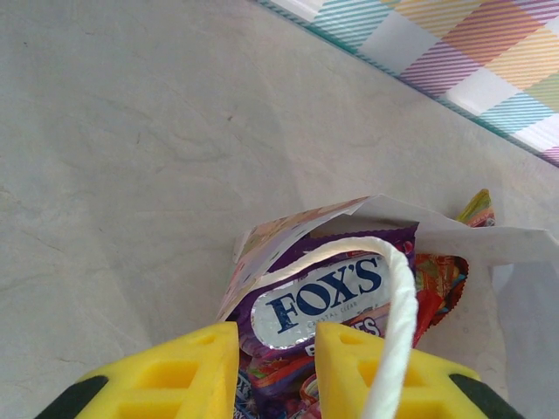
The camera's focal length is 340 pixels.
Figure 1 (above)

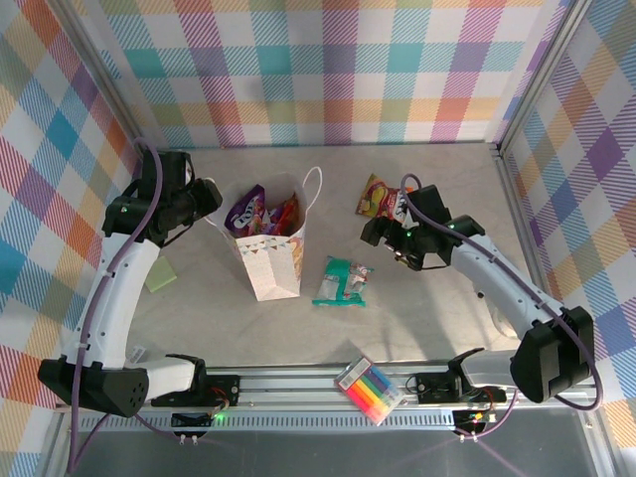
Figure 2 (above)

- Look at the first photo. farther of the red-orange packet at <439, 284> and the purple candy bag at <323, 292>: the red-orange packet
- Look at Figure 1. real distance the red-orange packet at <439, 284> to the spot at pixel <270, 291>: 13.3 centimeters
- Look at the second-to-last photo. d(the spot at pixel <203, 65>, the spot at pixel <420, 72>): 36.1 centimeters
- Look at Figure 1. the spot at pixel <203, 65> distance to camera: 43.5 centimeters
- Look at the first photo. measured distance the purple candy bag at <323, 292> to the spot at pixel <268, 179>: 24.4 centimeters
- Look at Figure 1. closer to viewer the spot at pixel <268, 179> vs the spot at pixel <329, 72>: the spot at pixel <268, 179>
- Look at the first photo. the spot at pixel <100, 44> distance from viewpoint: 39.1 centimeters
